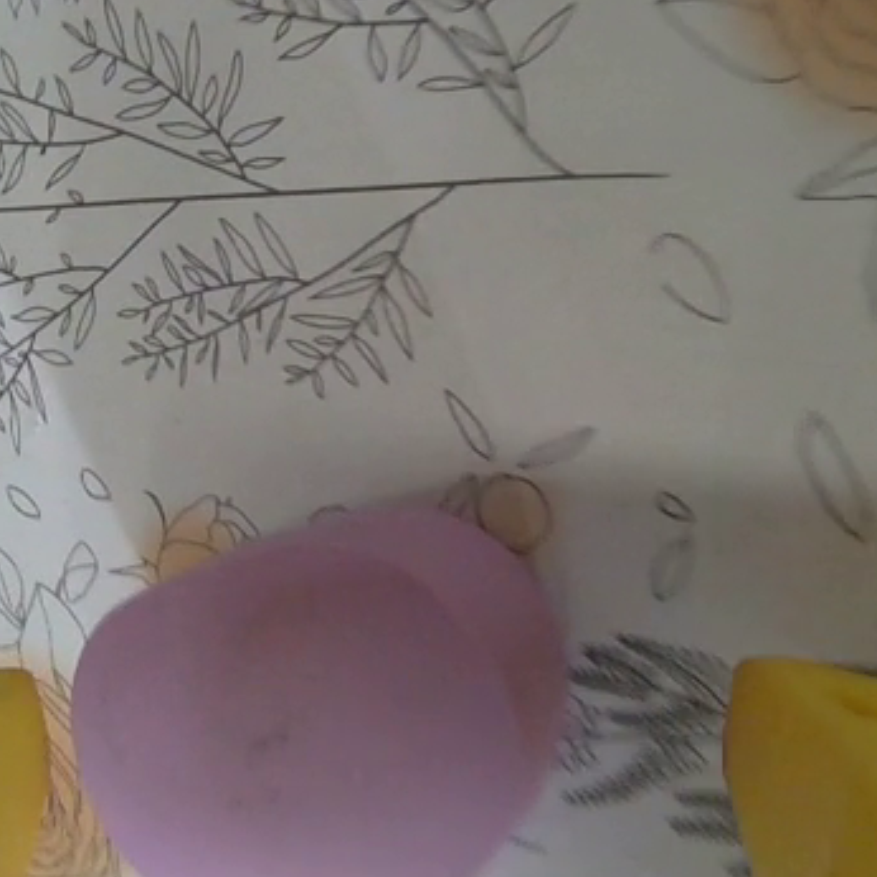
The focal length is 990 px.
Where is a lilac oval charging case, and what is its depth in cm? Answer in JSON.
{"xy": [320, 721], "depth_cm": 9.9}
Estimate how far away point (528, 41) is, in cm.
11.1
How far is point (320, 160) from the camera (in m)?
0.124
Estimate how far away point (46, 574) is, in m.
0.153
